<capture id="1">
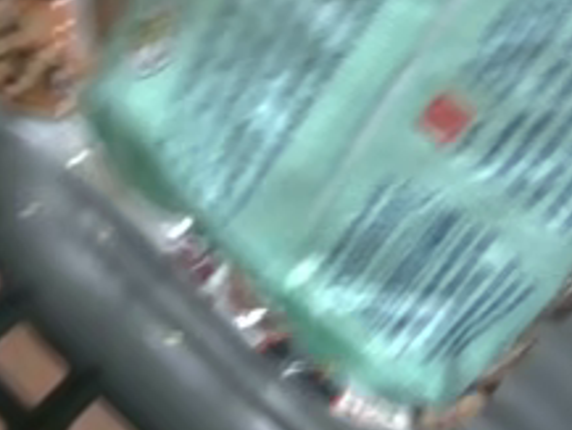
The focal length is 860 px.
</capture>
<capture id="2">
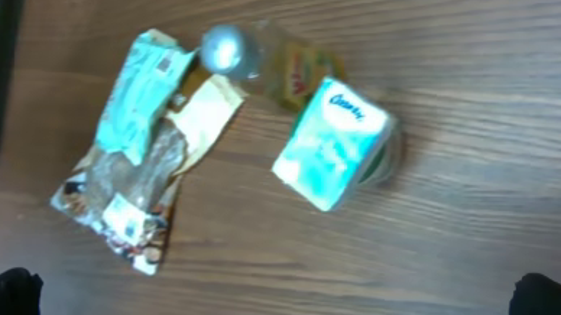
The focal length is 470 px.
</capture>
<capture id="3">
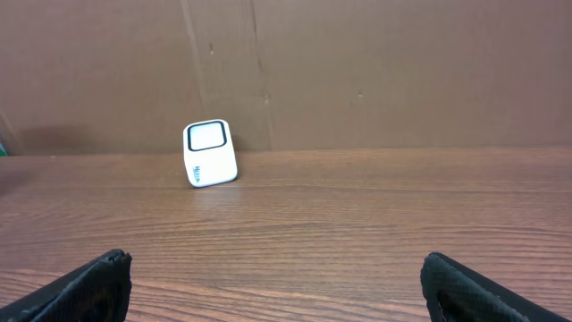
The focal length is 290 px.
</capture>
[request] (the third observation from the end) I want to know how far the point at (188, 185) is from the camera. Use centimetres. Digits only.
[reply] 13.0
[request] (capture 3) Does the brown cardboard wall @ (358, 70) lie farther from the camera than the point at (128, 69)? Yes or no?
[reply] no
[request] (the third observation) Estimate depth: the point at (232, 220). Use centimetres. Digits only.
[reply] 43.3
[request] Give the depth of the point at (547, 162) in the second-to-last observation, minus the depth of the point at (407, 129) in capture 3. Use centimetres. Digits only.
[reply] -24.6
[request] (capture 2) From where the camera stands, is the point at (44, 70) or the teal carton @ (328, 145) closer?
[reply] teal carton @ (328, 145)
